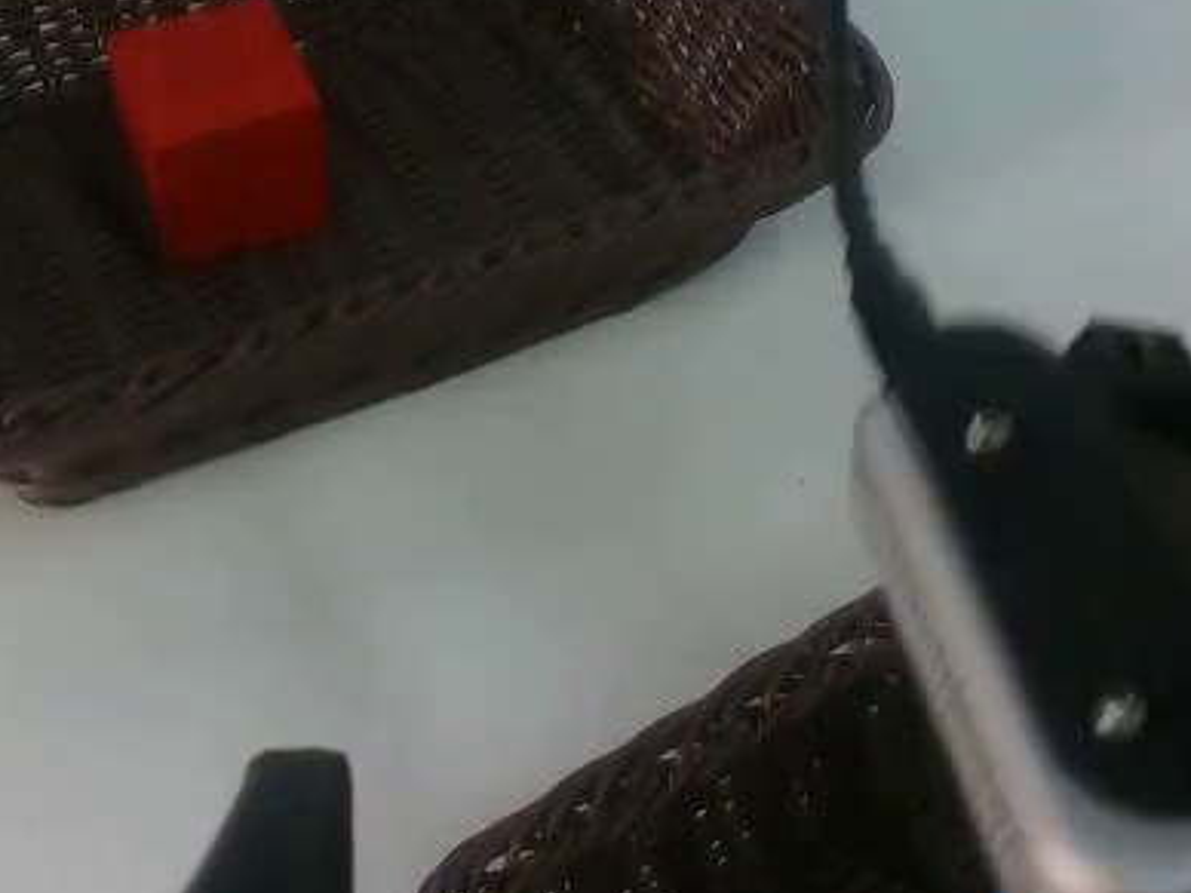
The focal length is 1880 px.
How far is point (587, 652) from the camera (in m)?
0.48
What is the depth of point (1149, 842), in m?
0.21
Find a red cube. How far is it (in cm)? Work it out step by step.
Pixel: (210, 81)
Endpoints: (194, 14), (258, 245)
Span in the image = √((258 − 194)² + (245 − 14)²) = 240 px
Real span ≈ 6.8 cm
Distance = focal length × real span / span in the image = 1880 × 6.8 / 240 = 53.3 cm
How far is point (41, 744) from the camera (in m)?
0.47
